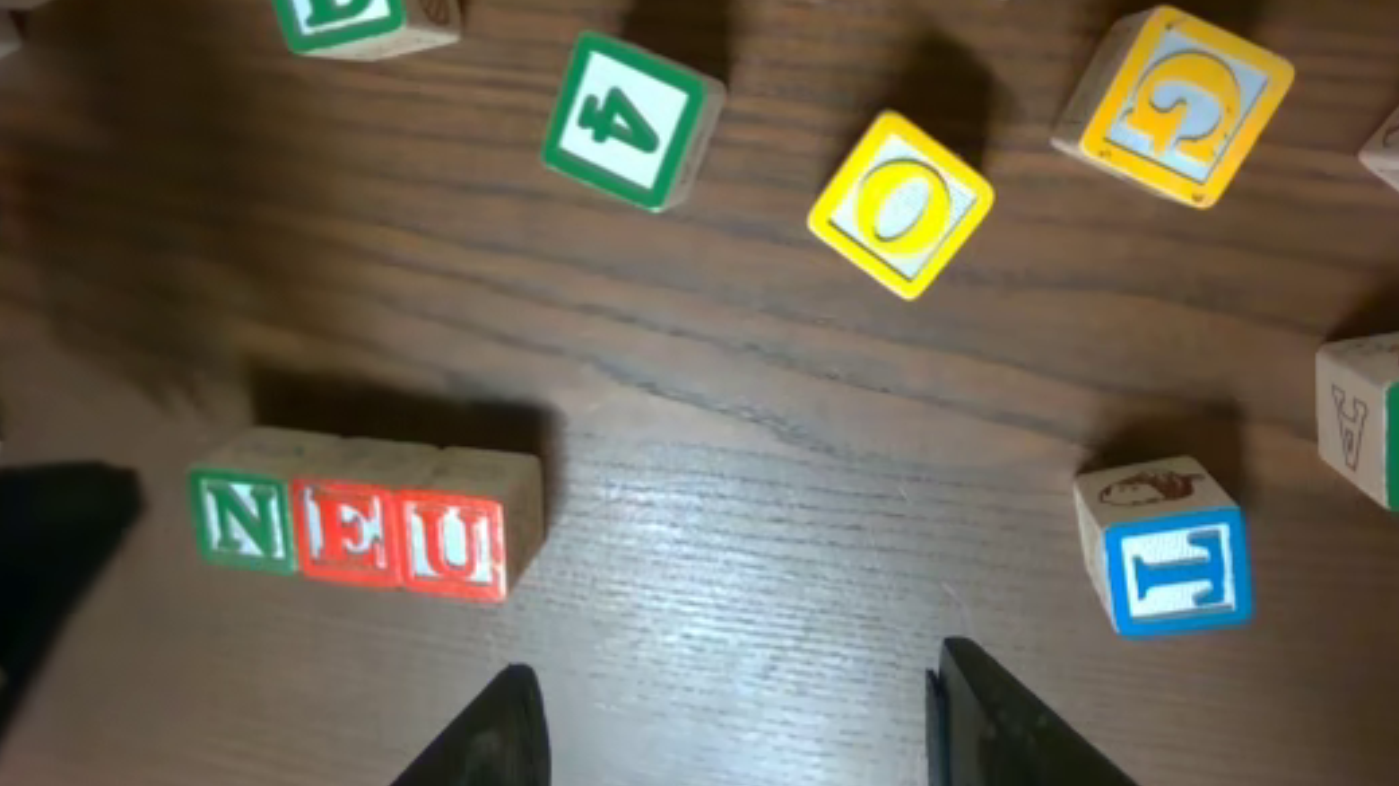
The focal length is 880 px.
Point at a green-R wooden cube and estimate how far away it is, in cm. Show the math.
Position in the image: (636, 103)
Endpoints: (604, 190), (656, 57)
Apparent size = sqrt((656 - 604)^2 + (190 - 57)^2) = 143 px
Physical size ≈ 3.0 cm
Depth = focal length * physical size / apparent size = 880 * 3.0 / 143 = 18.5 cm
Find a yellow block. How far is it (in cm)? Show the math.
Position in the image: (905, 203)
Endpoints: (859, 264), (943, 149)
Apparent size = sqrt((943 - 859)^2 + (264 - 149)^2) = 142 px
Physical size ≈ 2.9 cm
Depth = focal length * physical size / apparent size = 880 * 2.9 / 142 = 18.0 cm
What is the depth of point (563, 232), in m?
0.228
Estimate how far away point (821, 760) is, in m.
0.268
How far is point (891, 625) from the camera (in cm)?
24.9
